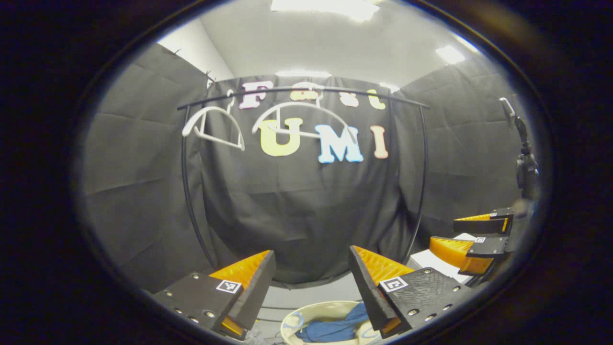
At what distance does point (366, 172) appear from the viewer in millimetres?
1029

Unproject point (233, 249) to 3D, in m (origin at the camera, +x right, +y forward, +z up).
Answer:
(-0.541, 0.937, -0.641)

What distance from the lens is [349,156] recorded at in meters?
1.03

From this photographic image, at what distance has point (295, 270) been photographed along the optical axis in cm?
95.8

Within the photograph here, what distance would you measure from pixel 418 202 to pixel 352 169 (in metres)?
0.62

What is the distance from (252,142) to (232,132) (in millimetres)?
221

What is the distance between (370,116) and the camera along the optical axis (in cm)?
106.3

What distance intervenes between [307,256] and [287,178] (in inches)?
25.20

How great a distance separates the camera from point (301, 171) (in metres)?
0.98

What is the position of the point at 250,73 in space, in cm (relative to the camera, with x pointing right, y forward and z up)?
(-114.9, 237.6, 241.7)

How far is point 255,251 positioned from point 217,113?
1.23 m

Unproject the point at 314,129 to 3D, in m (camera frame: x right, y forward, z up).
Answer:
(0.065, 1.043, 0.370)

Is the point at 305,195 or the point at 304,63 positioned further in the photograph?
the point at 304,63

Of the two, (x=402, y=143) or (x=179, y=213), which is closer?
(x=179, y=213)

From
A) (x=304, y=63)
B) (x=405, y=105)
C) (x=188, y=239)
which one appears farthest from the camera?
(x=304, y=63)

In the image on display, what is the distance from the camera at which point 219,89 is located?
101.8 centimetres

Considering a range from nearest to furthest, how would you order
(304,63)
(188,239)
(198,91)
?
(188,239)
(198,91)
(304,63)

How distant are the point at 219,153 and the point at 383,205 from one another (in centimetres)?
130.6

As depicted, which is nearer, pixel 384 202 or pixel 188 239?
pixel 188 239

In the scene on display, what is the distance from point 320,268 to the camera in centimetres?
96.6

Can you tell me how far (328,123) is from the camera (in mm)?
1069

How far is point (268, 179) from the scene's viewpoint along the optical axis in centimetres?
96.6

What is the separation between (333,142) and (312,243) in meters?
0.80
